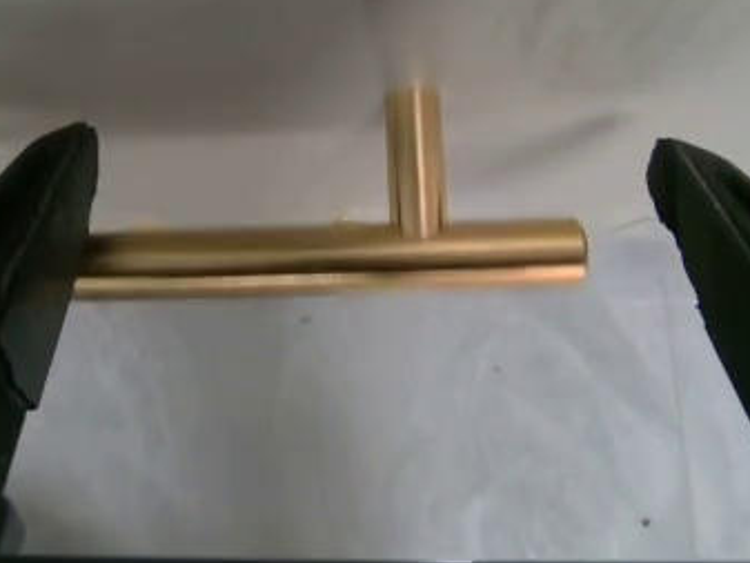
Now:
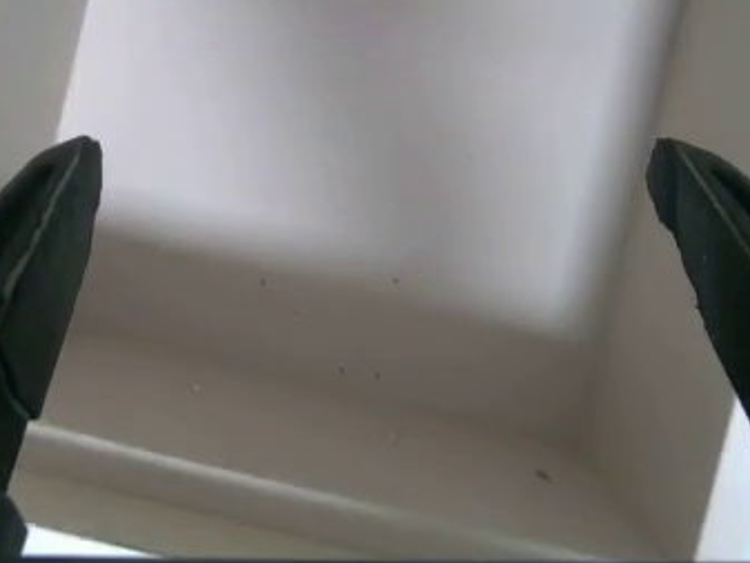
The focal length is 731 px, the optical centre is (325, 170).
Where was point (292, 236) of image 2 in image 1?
out of view
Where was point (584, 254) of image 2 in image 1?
out of view
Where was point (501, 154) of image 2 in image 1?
out of view
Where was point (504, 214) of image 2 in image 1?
out of view
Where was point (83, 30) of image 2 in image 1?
out of view
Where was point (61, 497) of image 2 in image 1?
out of view
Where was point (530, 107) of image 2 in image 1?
out of view
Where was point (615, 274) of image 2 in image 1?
out of view
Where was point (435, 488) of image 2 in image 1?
out of view
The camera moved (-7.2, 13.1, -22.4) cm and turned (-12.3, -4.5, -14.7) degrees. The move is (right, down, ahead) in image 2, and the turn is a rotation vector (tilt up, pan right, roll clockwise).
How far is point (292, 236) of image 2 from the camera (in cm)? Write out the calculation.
In image 1: out of view, so can't triangulate
Depth ≈ 42.2 cm
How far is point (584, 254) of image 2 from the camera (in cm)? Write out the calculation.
In image 1: out of view, so can't triangulate
Depth ≈ 40.9 cm
